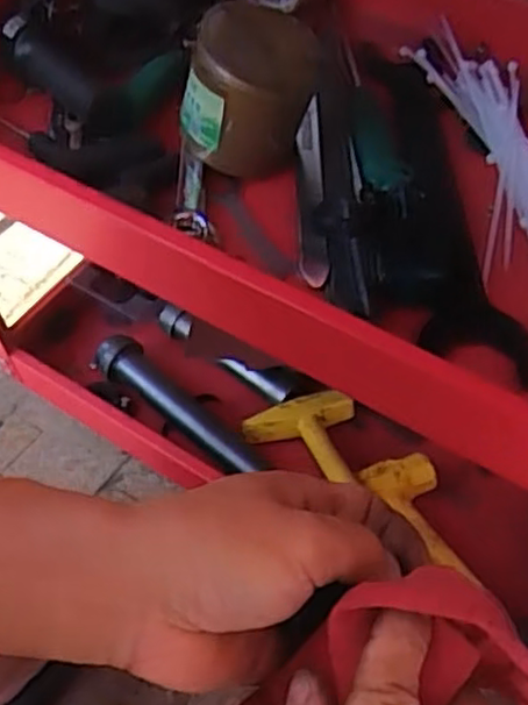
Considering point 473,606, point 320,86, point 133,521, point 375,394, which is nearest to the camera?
point 473,606

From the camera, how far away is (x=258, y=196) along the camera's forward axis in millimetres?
608

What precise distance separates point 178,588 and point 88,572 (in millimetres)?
30

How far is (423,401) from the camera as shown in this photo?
440 mm

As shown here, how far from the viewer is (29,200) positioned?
1.761 ft

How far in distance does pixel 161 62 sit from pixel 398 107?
0.604 feet

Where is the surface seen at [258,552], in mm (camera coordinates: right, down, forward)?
(-2, 64, 254)

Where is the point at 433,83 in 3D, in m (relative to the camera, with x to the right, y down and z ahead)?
(0.129, -0.203, 0.644)

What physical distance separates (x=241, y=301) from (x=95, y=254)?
11.8cm

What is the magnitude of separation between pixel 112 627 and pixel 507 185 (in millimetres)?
437

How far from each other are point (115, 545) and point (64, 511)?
0.078 ft

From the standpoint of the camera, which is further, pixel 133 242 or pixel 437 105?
pixel 437 105

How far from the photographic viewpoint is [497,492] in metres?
0.76

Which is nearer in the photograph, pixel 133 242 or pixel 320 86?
pixel 133 242

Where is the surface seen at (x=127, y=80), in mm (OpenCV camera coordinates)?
(-105, -204, 636)

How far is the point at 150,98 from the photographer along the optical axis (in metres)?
0.61

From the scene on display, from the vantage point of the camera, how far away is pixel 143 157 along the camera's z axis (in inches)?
23.04

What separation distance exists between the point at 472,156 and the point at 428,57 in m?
0.11

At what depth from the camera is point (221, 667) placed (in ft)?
0.89

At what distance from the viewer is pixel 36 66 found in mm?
622

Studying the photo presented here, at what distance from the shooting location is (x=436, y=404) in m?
0.44

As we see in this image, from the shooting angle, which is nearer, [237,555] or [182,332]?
[237,555]

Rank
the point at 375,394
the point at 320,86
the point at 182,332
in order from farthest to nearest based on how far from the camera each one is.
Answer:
the point at 182,332
the point at 320,86
the point at 375,394
